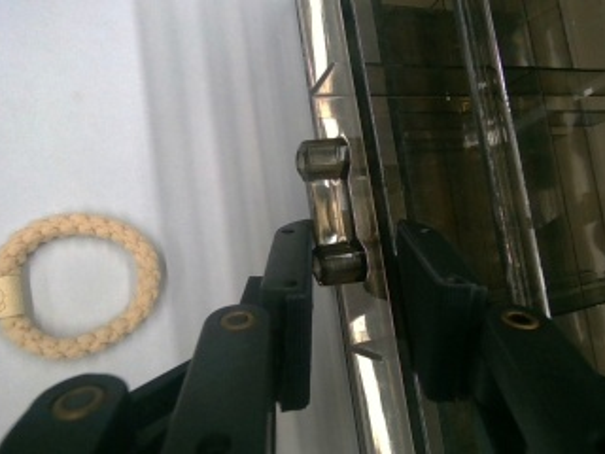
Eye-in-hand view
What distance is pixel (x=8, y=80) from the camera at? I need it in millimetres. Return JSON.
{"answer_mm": 159}
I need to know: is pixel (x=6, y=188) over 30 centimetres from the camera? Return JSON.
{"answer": false}
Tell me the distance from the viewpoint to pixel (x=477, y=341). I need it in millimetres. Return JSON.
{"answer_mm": 72}
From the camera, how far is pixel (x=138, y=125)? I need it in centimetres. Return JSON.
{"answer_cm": 17.1}
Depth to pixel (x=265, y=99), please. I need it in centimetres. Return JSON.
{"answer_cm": 18.9}
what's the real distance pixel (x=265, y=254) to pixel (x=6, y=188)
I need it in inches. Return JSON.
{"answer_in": 3.9}
